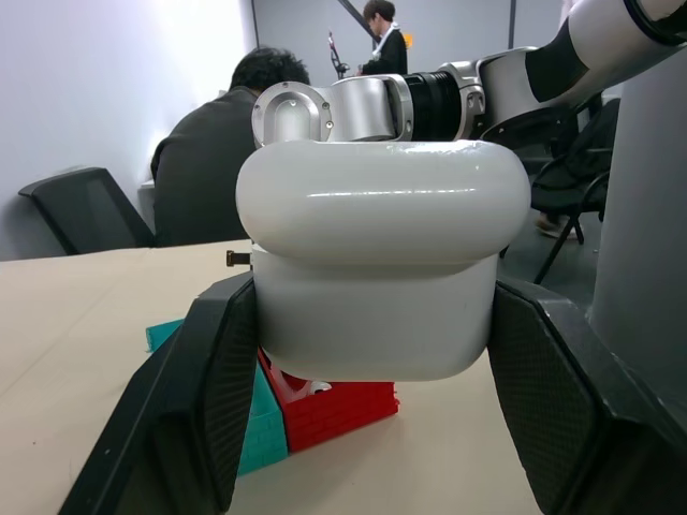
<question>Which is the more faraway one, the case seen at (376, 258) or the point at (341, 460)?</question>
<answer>point at (341, 460)</answer>
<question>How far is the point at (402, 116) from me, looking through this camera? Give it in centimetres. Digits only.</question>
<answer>28.2</answer>
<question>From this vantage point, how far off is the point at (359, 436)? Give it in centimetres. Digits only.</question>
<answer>29.9</answer>
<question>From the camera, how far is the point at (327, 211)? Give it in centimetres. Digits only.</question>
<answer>7.5</answer>
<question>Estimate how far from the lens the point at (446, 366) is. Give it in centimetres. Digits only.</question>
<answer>8.8</answer>
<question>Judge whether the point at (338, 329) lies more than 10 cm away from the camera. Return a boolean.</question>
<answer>False</answer>
